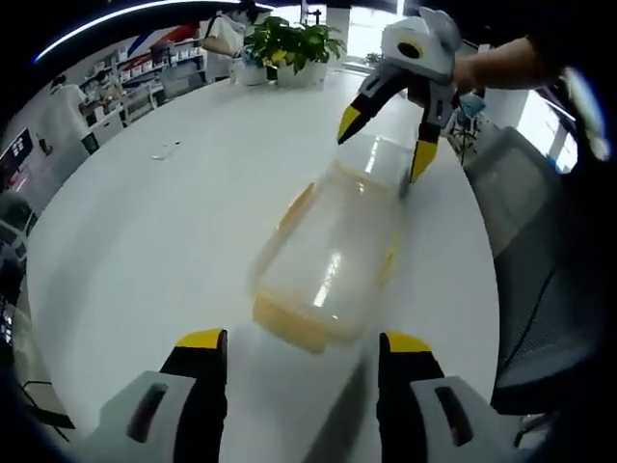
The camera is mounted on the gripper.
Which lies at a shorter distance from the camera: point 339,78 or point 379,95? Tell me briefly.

Point 379,95 is closest.

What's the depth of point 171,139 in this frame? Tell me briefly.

Close to 36 centimeters.

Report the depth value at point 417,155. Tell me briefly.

I'd estimate 17 centimeters.

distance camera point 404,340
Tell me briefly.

I'd say 9 centimeters.

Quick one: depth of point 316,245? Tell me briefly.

Estimated at 20 centimeters.

